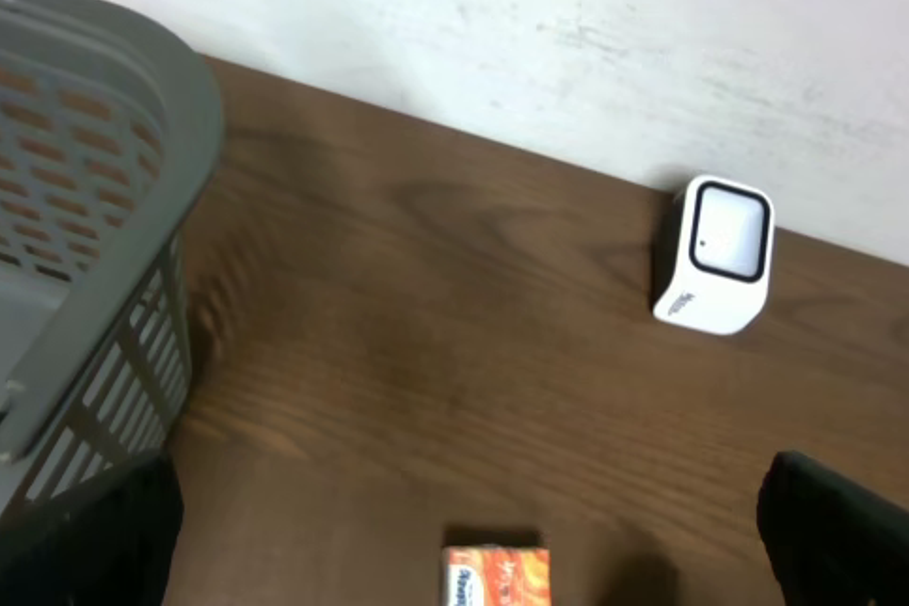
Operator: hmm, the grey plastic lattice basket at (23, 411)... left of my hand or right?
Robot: Left.
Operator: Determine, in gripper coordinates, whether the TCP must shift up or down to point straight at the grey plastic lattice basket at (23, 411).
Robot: Down.
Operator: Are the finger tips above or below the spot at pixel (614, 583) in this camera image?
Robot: Above.
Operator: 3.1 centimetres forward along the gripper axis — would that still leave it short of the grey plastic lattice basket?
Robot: Yep.
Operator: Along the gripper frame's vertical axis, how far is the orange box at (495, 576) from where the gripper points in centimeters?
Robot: 29.0 centimetres down.
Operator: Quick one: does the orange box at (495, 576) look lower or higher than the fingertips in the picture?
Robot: Lower.
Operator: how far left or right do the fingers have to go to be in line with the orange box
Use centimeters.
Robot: 2.0 centimetres right.
